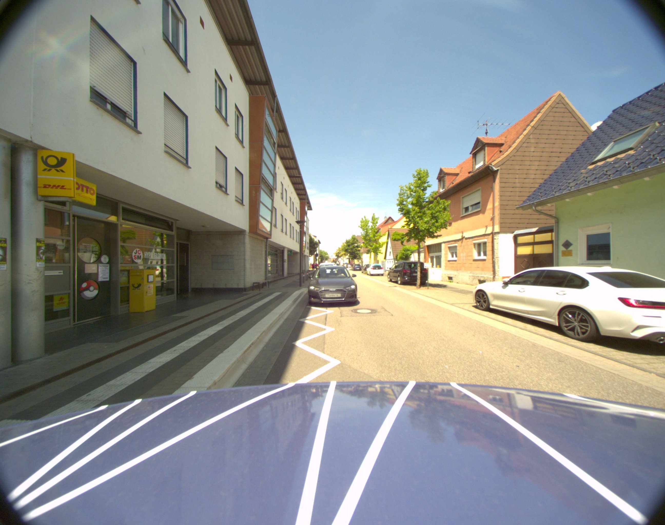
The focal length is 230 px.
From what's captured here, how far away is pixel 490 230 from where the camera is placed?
13673 mm

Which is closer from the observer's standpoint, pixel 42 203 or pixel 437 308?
pixel 42 203

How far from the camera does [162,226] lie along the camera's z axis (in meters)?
8.27

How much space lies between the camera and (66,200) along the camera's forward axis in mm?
3388

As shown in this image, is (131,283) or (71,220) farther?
(131,283)

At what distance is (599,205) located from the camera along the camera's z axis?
27.0 feet

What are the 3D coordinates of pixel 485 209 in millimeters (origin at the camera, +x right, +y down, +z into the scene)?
(9137, -3382, 14108)

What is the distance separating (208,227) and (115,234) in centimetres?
363

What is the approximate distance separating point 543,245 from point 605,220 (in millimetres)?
3567

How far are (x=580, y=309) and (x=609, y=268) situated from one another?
19.5ft

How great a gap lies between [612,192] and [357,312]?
878 centimetres

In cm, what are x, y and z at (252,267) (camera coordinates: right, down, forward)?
(-431, 11, 1242)

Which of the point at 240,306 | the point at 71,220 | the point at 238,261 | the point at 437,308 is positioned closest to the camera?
the point at 71,220

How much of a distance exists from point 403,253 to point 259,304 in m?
21.0

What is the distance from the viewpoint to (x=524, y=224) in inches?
510

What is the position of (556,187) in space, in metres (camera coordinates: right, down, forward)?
(9.13, -3.16, 9.56)

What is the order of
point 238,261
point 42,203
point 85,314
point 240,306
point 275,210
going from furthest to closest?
point 275,210 > point 238,261 > point 240,306 > point 85,314 > point 42,203

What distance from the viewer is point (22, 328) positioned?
128 inches

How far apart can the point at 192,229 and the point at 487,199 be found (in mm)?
15955

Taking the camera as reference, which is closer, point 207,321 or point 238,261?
point 207,321

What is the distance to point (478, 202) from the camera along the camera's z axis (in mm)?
14871

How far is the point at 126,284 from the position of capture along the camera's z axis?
6.43 metres

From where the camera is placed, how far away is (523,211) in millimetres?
10167
